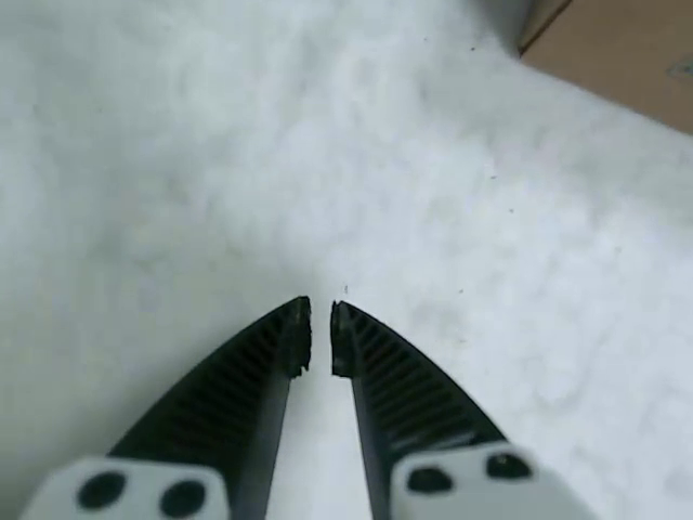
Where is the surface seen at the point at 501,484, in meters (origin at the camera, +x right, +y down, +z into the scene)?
(0.023, 0.035, 0.077)

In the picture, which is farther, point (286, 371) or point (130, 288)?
point (130, 288)

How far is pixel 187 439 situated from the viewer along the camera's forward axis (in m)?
0.087

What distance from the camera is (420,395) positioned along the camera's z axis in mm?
100

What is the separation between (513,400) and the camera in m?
0.157

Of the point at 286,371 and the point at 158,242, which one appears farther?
the point at 158,242

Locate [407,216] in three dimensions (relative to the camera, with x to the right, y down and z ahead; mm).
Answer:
(16, -14, 155)

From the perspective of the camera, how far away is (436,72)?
159mm

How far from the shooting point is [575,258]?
16.2cm

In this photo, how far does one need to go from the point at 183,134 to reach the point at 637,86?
5.52 inches

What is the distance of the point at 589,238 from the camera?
0.534 ft

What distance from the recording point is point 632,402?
161 millimetres

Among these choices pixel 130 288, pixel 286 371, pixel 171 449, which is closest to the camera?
pixel 171 449

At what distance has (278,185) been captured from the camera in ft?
0.503

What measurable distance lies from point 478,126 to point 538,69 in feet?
0.091

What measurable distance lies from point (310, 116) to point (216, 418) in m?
0.100

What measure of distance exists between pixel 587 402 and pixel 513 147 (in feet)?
0.283

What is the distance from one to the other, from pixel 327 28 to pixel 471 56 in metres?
0.048

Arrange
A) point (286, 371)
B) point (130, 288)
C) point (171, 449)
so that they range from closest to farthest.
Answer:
point (171, 449), point (286, 371), point (130, 288)

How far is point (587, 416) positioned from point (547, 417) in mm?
14

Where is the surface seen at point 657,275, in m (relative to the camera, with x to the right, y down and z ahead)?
(0.101, 0.005, 0.164)

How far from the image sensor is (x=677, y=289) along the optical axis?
16.4 centimetres

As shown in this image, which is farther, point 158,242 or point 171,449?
point 158,242
